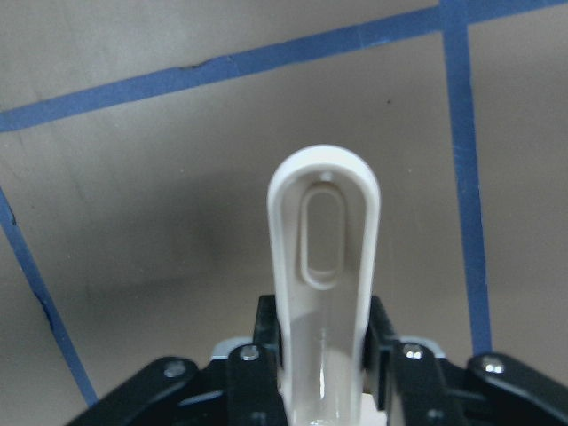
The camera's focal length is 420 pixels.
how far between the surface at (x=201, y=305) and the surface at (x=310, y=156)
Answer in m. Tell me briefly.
About 0.147 m, straight-line.

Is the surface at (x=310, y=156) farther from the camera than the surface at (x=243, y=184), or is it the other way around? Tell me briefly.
The surface at (x=243, y=184) is deeper.

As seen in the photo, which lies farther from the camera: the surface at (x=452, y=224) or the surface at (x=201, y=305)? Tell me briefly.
The farther one is the surface at (x=201, y=305).

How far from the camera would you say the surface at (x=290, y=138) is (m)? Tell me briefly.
It's 0.192 m away.

